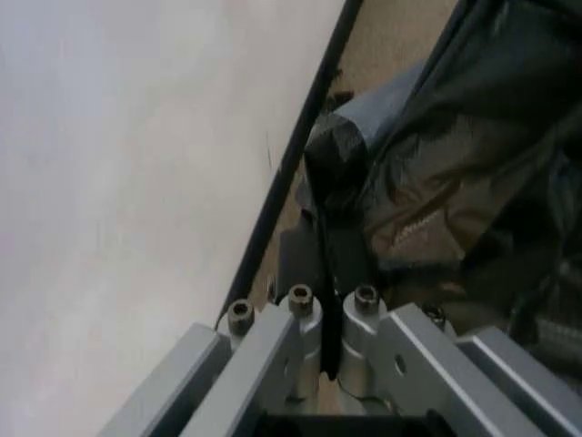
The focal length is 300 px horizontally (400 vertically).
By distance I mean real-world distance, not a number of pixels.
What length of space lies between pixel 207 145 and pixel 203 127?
1.9cm

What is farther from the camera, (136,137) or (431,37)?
(431,37)

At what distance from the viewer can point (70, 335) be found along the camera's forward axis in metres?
0.264

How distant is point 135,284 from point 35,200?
117mm

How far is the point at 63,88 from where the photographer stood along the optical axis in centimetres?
20.8

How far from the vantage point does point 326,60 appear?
1.733 ft

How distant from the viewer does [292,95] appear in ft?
1.538

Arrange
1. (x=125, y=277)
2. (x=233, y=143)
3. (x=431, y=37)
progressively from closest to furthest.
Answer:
1. (x=125, y=277)
2. (x=233, y=143)
3. (x=431, y=37)

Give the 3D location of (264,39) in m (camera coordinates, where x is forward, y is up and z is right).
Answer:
(0.375, 0.175, -0.032)

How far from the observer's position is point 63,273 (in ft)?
0.799

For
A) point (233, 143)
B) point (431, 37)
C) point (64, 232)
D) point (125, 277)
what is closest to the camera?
point (64, 232)

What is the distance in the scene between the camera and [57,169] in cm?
22.0

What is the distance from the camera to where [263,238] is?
50.9 centimetres

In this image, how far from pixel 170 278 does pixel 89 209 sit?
4.82 inches

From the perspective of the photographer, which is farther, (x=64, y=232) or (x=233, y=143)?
(x=233, y=143)

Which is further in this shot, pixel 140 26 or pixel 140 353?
pixel 140 353

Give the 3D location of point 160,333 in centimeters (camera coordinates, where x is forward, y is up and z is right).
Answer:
(36.3, -10.3, -16.0)

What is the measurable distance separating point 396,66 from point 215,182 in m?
0.377

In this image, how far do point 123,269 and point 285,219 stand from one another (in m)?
0.287

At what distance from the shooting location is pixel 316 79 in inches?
20.40

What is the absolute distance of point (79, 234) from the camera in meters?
0.246

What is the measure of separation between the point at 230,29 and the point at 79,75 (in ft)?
0.531

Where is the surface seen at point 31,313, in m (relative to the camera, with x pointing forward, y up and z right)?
(0.232, -0.054, -0.206)
